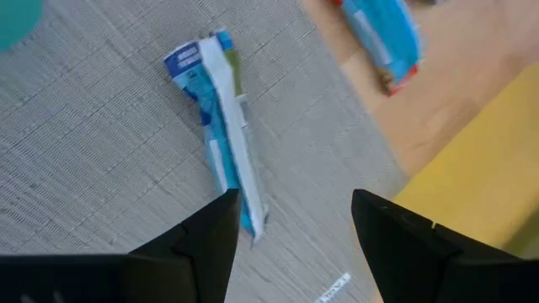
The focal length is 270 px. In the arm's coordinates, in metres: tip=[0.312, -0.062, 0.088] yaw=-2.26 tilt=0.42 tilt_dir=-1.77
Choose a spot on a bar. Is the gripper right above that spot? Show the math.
Bar: at (221, 126)
Spot straight below the gripper: (247, 166)
Offset right in the picture: about -0.016 m
Offset up in the picture: about 0.026 m
Picture right, in the arm's axes = (cos(yaw), sin(yaw)) = (cos(-2.26), sin(-2.26)) = (-0.636, -0.772)
Picture up, in the arm's axes = (-sin(yaw), cos(yaw)) = (0.772, -0.636)
Move = offset right * picture right + offset up * picture up = -0.016 * (-0.636, -0.772) + 0.026 * (0.772, -0.636) = (0.030, -0.004) m
Goal = tip + move = (0.312, -0.062) + (0.030, -0.004) = (0.342, -0.066) m
Length of the move = sqrt(0.030^2 + (-0.004)^2) = 0.030 m
Lined up (within 0.02 m)? 0.030 >= 0.02, so no
